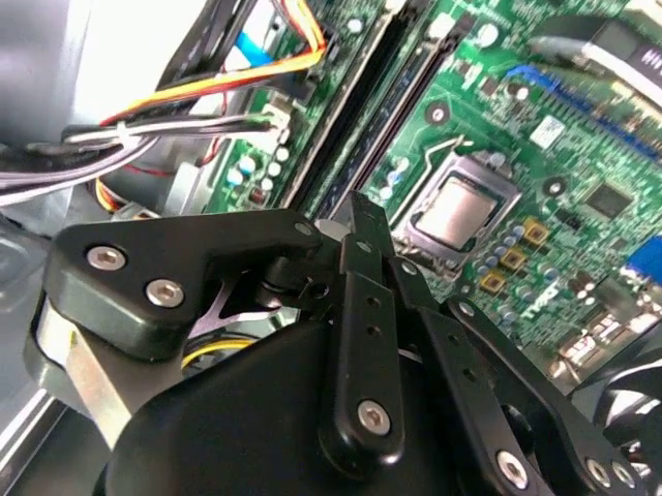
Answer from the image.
The estimated depth of point <192, 190> from the camera is 226 mm.
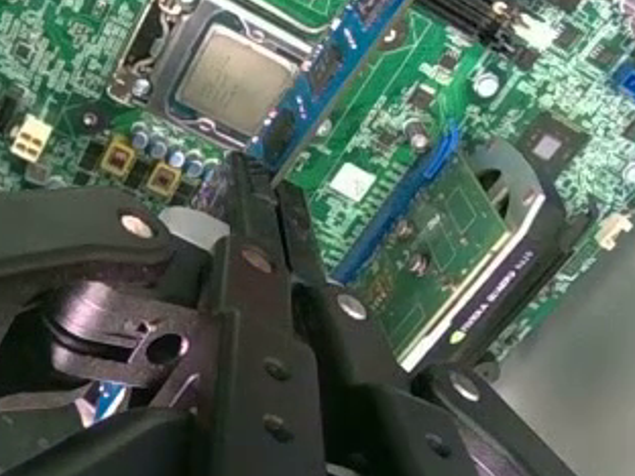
The estimated depth of point <224, 51> from the camera is 267 mm.
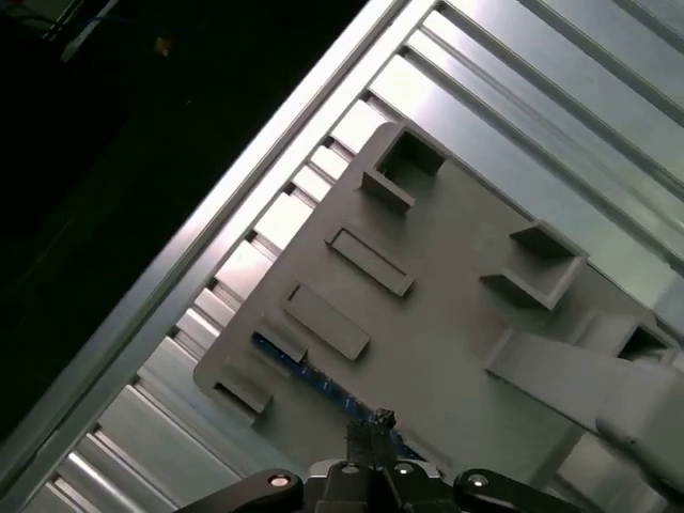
The estimated depth of point <464, 57> from the camera is 280 mm.
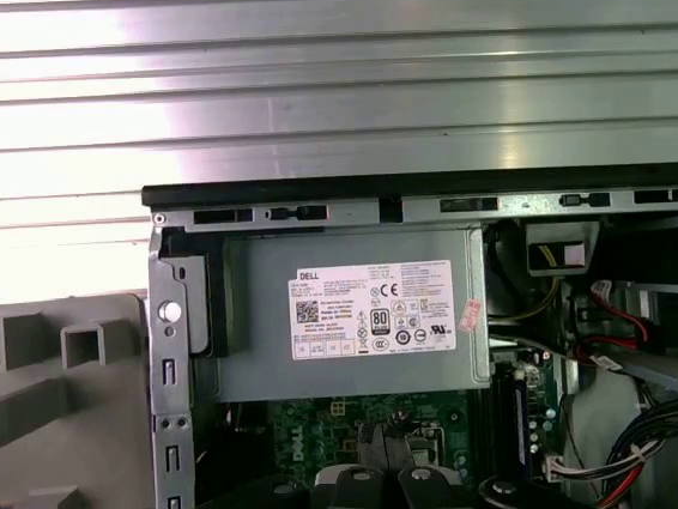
The estimated depth of point <121, 329> from the camera is 363 mm.
